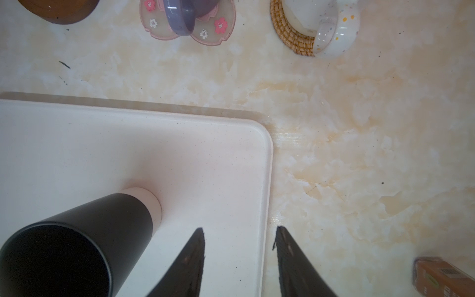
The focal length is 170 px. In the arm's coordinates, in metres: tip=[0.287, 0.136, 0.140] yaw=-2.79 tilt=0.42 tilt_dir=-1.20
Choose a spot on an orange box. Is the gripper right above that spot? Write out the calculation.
Orange box: at (431, 275)
Going straight down, the gripper lands at: (239, 180)
Error right in the image: about 0.241 m
Error up in the image: about -0.107 m
Image right, in the arm's axes = (cos(yaw), sin(yaw)) = (cos(-2.79), sin(-2.79)) = (-0.939, -0.344)
Image up, in the arm's axes = (-sin(yaw), cos(yaw)) = (0.344, -0.939)
Move = error right * image right + error up * image up = 0.241 * (-0.939, -0.344) + (-0.107) * (0.344, -0.939) = (-0.263, 0.018) m
Goal = tip + move = (0.287, 0.136) + (-0.263, 0.018) = (0.024, 0.154) m
Length of the move = sqrt((-0.263)^2 + 0.018^2) = 0.264 m
Lined up (within 0.02 m)? 0.264 >= 0.02, so no
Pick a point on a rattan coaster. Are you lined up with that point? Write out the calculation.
Rattan coaster: at (296, 40)
Going straight down, the gripper lands at: (239, 180)
Error right in the image: about 0.068 m
Error up in the image: about 0.165 m
Image right, in the arm's axes = (cos(yaw), sin(yaw)) = (cos(-2.79), sin(-2.79)) = (-0.939, -0.344)
Image up, in the arm's axes = (-sin(yaw), cos(yaw)) = (0.344, -0.939)
Move = error right * image right + error up * image up = 0.068 * (-0.939, -0.344) + 0.165 * (0.344, -0.939) = (-0.007, -0.178) m
Goal = tip + move = (0.287, 0.136) + (-0.007, -0.178) = (0.280, -0.042) m
Length of the move = sqrt((-0.007)^2 + (-0.178)^2) = 0.178 m
Lined up (within 0.02 m)? 0.178 >= 0.02, so no
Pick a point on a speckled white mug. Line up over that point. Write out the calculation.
Speckled white mug: at (327, 20)
Going straight down, the gripper lands at: (239, 180)
Error right in the image: about 0.073 m
Error up in the image: about 0.147 m
Image right, in the arm's axes = (cos(yaw), sin(yaw)) = (cos(-2.79), sin(-2.79)) = (-0.939, -0.344)
Image up, in the arm's axes = (-sin(yaw), cos(yaw)) = (0.344, -0.939)
Move = error right * image right + error up * image up = 0.073 * (-0.939, -0.344) + 0.147 * (0.344, -0.939) = (-0.018, -0.163) m
Goal = tip + move = (0.287, 0.136) + (-0.018, -0.163) = (0.269, -0.027) m
Length of the move = sqrt((-0.018)^2 + (-0.163)^2) = 0.164 m
Lined up before the move (within 0.02 m)? 0.164 >= 0.02, so no
